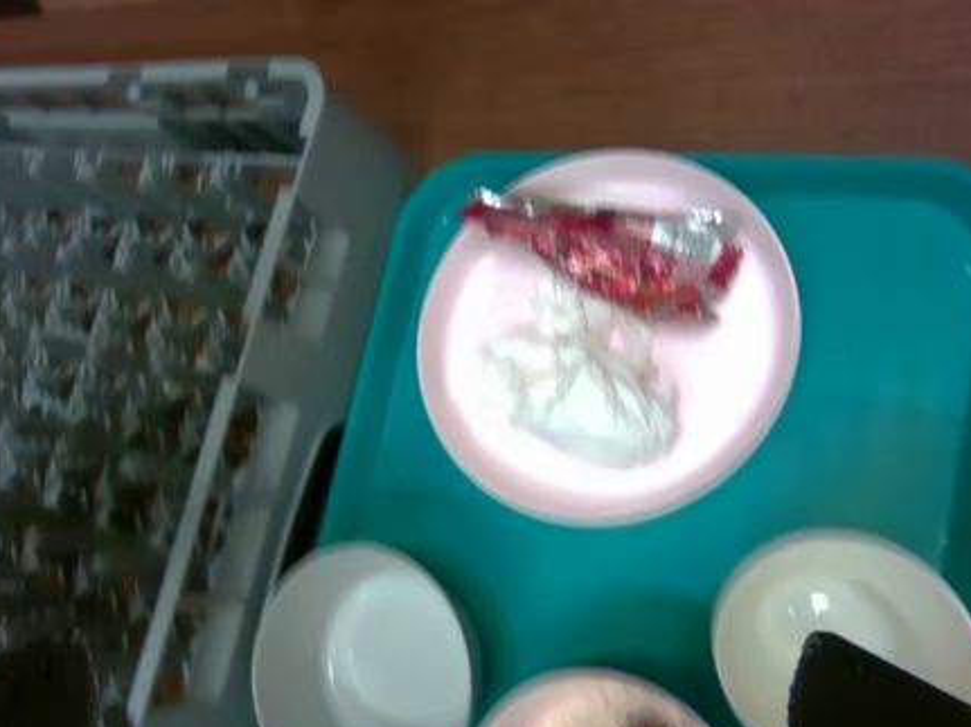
With respect to the fingers, the red wrapper is located on the right.
From the end effector fingertips to the pale round bowl at (834, 581) it is 0.196 metres.
Right now, the small pale pink plate at (728, 361) is 0.281 metres from the gripper tips.
In the gripper's forward direction, the gap from the tips to the red wrapper measures 0.272 metres.
